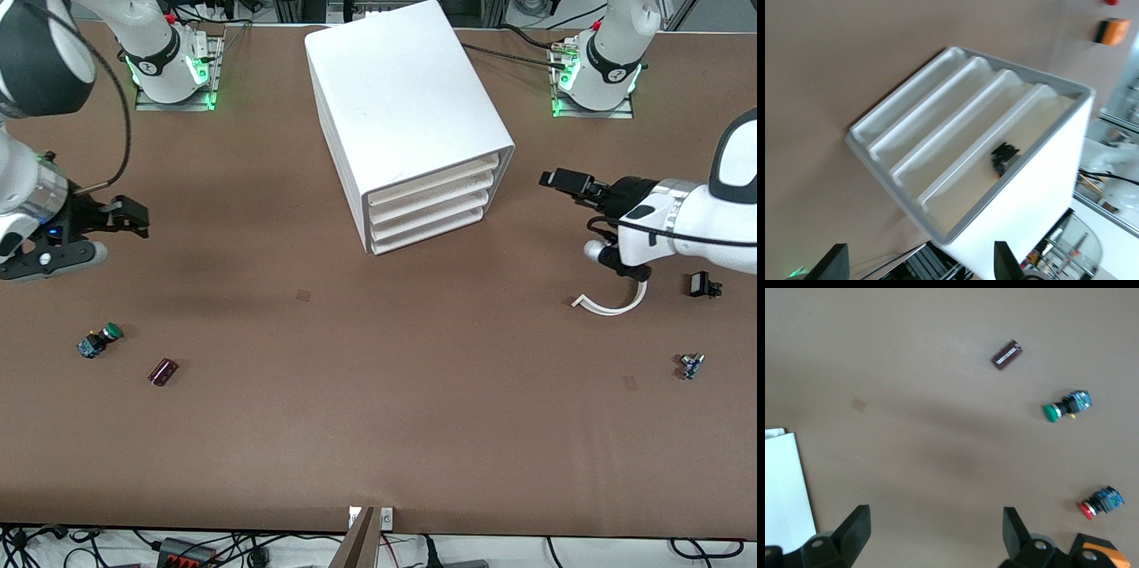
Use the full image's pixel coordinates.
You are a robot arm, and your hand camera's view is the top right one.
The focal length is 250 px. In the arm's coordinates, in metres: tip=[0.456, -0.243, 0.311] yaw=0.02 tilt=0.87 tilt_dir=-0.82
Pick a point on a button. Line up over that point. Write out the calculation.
Button: at (1004, 157)
Going straight down, the gripper lands at: (796, 90)
Offset right in the image ≈ 0.200 m
Offset up in the image ≈ -0.082 m
Image right, in the arm's axes = (cos(yaw), sin(yaw)) = (cos(0.02), sin(0.02)) = (1.000, 0.020)
Image up, in the arm's axes = (-sin(yaw), cos(yaw)) = (-0.020, 1.000)
Move = offset right × image right + offset up × image up = 0.200 × (1.000, 0.020) + (-0.082) × (-0.020, 1.000) = (0.202, -0.078) m
New position = tip + move = (0.456, -0.243) + (0.202, -0.078) = (0.658, -0.321) m
Distance to move = √(0.202² + (-0.078)²) = 0.217 m
Lined up already (within 0.02 m)? 0.217 ≥ 0.02, so no
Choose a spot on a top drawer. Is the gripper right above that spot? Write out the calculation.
Top drawer: at (987, 171)
Going straight down, the gripper lands at: (796, 90)
Offset right in the image ≈ 0.180 m
Offset up in the image ≈ -0.107 m
Image right, in the arm's axes = (cos(yaw), sin(yaw)) = (cos(0.02), sin(0.02)) = (1.000, 0.020)
Image up, in the arm's axes = (-sin(yaw), cos(yaw)) = (-0.020, 1.000)
Move = offset right × image right + offset up × image up = 0.180 × (1.000, 0.020) + (-0.107) × (-0.020, 1.000) = (0.182, -0.103) m
New position = tip + move = (0.456, -0.243) + (0.182, -0.103) = (0.638, -0.346) m
Distance to move = √(0.182² + (-0.103)²) = 0.209 m
Lined up (within 0.02 m)? 0.209 ≥ 0.02, so no
